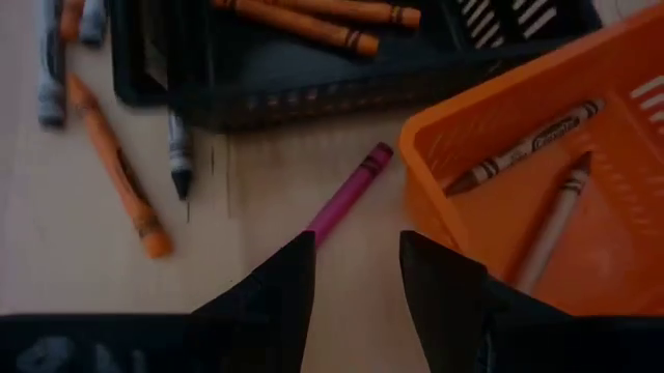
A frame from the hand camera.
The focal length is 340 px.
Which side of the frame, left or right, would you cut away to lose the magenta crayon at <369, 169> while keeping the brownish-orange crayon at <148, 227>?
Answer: Right
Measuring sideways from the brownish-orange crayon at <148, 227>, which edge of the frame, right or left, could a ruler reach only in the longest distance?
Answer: Right
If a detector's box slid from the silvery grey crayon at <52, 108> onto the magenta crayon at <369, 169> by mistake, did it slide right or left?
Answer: Right
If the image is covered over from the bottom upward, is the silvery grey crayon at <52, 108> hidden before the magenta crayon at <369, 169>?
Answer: No
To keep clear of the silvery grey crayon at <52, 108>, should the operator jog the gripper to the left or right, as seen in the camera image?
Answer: Right
